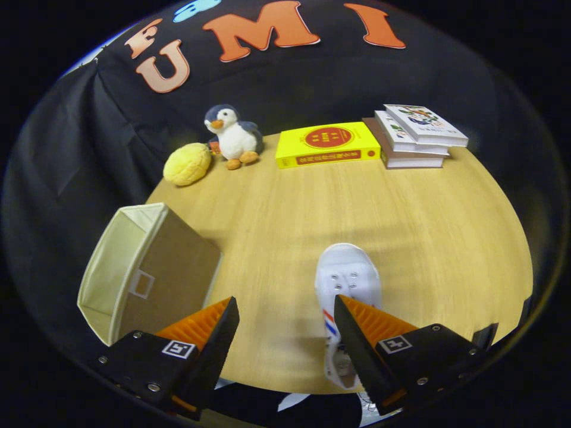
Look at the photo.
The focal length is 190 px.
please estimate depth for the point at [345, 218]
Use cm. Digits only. 35
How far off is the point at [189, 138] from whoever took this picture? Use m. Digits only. 0.86
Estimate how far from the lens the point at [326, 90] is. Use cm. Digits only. 53
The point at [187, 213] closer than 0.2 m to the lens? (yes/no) No
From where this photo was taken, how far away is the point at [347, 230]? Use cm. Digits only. 33
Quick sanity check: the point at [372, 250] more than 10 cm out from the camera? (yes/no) Yes
